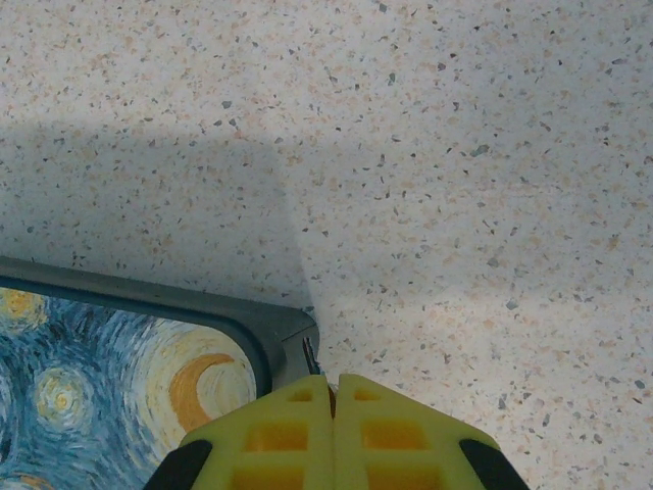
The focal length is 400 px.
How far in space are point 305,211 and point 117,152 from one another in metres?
0.093

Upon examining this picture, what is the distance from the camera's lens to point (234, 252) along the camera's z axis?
169 mm

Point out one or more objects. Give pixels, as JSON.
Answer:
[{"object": "key", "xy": [309, 356]}]

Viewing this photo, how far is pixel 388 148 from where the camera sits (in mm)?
163

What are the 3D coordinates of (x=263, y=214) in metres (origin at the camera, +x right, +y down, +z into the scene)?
(-0.027, -0.014, 0.168)

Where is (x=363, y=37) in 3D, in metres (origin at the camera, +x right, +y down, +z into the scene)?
(0.015, -0.090, 0.168)

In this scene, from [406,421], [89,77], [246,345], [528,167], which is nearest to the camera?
[406,421]

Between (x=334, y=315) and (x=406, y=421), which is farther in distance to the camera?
(x=334, y=315)

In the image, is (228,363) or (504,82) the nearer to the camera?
(228,363)

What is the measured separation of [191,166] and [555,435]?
0.180 m

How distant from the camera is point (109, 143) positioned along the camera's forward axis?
182 millimetres

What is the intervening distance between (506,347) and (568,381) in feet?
0.080

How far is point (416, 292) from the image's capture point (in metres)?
0.156

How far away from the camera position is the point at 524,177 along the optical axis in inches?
6.04

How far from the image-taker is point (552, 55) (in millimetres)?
156

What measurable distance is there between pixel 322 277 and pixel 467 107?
89mm

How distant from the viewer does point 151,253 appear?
17.5cm

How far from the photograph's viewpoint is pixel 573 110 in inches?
6.01
